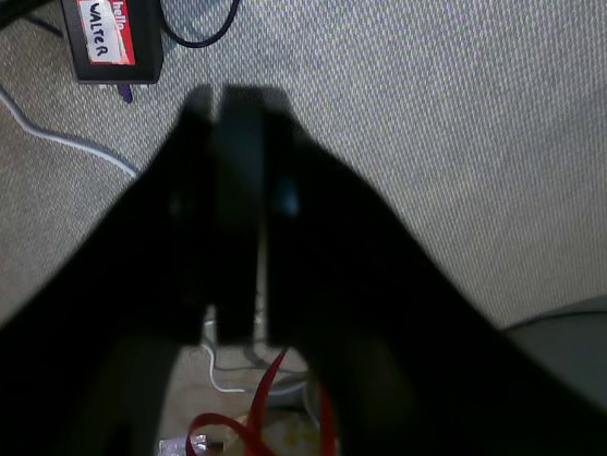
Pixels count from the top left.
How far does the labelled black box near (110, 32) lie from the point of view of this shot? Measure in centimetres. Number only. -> 55.8
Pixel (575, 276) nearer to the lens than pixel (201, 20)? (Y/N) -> N
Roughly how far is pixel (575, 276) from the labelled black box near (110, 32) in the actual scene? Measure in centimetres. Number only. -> 79.1
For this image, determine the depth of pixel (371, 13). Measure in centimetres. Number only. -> 63.0
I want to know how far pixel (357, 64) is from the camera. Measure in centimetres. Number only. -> 67.4
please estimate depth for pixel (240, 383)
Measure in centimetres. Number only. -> 110.5
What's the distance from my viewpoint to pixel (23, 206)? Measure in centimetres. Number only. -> 77.7
